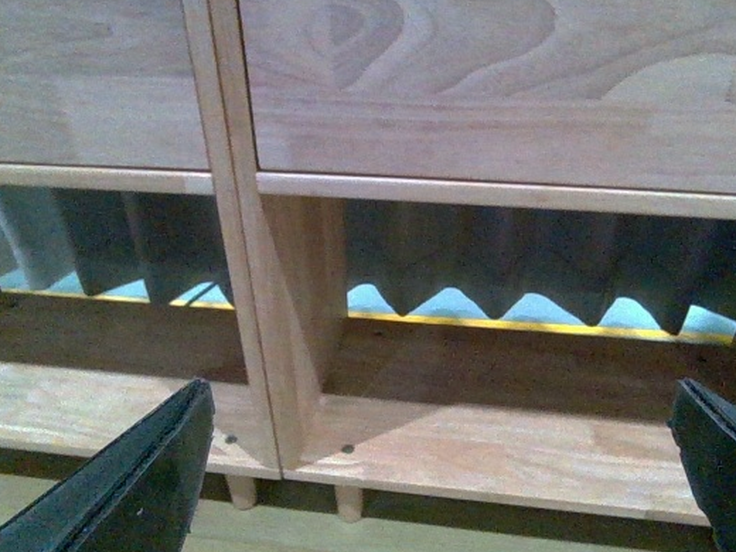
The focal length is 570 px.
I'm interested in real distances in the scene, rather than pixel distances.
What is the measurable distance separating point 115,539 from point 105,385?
0.793 m

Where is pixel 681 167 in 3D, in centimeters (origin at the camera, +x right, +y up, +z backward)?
(21.4, 7.4, -37.4)

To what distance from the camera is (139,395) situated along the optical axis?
76.8 centimetres

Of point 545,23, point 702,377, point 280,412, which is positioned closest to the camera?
point 545,23

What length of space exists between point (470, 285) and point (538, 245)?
115mm

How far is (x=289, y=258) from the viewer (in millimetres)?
525

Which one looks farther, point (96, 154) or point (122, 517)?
point (96, 154)

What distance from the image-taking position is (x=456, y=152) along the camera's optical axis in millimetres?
397

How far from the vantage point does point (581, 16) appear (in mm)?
335

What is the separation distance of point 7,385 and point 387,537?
0.555m

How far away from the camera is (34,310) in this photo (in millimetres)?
936

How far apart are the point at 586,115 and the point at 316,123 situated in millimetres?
186

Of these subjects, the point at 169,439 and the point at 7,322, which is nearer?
the point at 169,439

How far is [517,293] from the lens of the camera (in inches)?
32.61

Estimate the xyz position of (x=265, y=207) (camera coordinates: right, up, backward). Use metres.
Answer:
(-0.082, 0.055, -0.455)

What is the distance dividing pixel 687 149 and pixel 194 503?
15.13 inches

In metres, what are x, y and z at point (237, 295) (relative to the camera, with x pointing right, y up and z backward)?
(-0.114, -0.017, -0.500)

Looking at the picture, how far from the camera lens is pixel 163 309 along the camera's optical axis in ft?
3.074

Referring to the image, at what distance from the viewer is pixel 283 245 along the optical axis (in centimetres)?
50.7

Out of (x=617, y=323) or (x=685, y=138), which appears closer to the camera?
(x=685, y=138)

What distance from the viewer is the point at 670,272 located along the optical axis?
30.03 inches

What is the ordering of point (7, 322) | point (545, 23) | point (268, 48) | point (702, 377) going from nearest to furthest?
1. point (545, 23)
2. point (268, 48)
3. point (702, 377)
4. point (7, 322)

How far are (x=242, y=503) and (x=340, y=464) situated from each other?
6.96 inches
